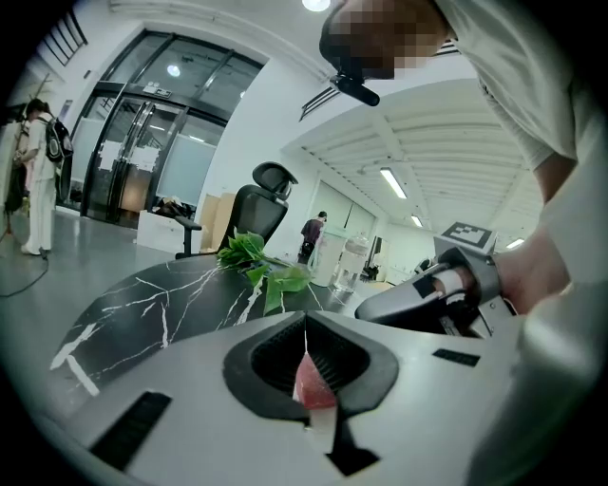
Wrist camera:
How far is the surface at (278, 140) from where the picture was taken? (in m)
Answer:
approximately 2.651 m
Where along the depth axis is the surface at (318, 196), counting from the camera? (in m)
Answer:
approximately 3.681 m
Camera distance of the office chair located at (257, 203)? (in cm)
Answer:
approximately 75.6 cm
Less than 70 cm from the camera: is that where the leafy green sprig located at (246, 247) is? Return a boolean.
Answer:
true
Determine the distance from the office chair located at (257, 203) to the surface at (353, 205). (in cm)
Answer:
approximately 440.1 cm
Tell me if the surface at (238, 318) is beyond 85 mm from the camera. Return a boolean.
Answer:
true
